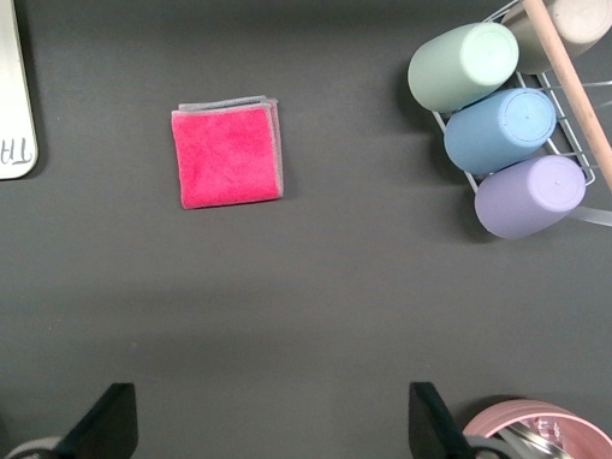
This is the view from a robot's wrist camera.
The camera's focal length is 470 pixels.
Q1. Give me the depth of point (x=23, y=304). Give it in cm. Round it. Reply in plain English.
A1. The estimated depth of point (x=23, y=304) from the camera is 58 cm.

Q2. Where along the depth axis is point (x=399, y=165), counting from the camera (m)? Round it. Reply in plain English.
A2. The estimated depth of point (x=399, y=165) from the camera is 0.56 m.

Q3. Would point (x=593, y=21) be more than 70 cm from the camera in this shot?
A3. nope

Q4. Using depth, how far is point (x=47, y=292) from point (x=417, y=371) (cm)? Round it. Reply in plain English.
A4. Straight-line distance, point (x=47, y=292) to point (x=417, y=371): 49 cm.

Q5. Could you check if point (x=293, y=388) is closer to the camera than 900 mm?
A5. yep

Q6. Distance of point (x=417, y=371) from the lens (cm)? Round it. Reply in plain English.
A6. The camera is separated from point (x=417, y=371) by 60 cm.

